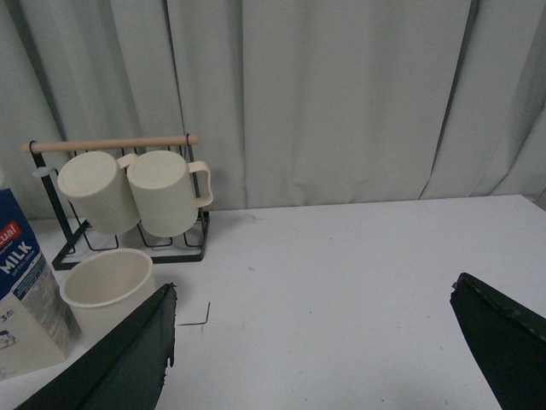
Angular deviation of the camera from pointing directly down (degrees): 61°
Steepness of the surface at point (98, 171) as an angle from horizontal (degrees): 28°
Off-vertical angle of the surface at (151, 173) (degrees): 67°
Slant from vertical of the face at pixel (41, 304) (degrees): 3°
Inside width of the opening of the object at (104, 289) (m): 0.088 m
